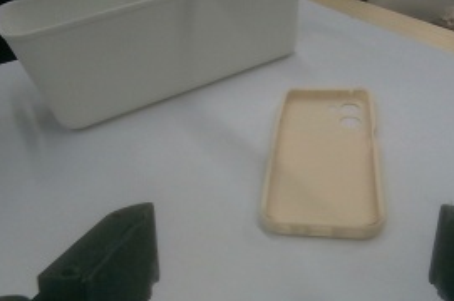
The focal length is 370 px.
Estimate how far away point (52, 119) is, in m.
0.36
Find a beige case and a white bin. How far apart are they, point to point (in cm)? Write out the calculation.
Beige case: at (325, 163), depth ≈ 28.3 cm
White bin: at (149, 49), depth ≈ 32.2 cm
Difference across the image ≈ 18.2 cm
Depth difference = 32.2 - 28.3 = 3.9 cm
Distance = sqrt(difference across the image^2 + depth difference^2) = sqrt(18.2^2 + 3.9^2) = 18.6 cm
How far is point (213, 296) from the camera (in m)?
0.21
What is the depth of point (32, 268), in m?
0.23
